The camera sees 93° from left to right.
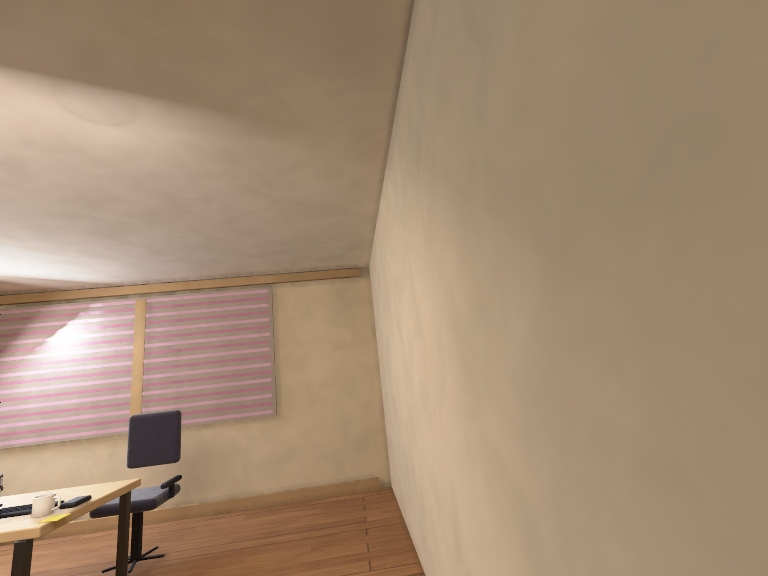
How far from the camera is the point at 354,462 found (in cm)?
417.9

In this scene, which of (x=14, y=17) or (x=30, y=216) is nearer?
(x=14, y=17)

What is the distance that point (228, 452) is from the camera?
13.406ft

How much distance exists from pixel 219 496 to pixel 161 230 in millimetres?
2923

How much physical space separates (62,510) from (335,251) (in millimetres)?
2907

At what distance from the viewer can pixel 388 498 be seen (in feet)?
12.373

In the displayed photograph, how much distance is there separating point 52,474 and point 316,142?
4.600 m

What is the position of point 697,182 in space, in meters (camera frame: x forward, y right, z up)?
(0.369, 0.320, 0.108)

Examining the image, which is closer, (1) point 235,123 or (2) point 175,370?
(1) point 235,123

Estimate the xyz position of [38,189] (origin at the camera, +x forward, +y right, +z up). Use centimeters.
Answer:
(232.4, -222.1, 63.3)

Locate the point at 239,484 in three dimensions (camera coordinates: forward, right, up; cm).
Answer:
(402.0, -160.7, -218.5)

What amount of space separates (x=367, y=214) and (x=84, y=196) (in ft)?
6.678

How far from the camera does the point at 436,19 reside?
1152mm

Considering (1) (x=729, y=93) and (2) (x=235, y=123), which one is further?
(2) (x=235, y=123)

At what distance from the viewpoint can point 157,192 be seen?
250.7 cm

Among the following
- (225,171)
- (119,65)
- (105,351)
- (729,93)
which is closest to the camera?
(729,93)

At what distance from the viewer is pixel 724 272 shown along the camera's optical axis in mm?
350

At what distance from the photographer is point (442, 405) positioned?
1.493 metres

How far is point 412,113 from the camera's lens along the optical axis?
158.8cm

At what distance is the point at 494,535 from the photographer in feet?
3.363

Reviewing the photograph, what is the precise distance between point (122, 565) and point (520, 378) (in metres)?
3.015

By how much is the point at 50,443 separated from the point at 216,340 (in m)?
1.996

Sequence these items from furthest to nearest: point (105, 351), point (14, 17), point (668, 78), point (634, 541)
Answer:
point (105, 351)
point (14, 17)
point (634, 541)
point (668, 78)
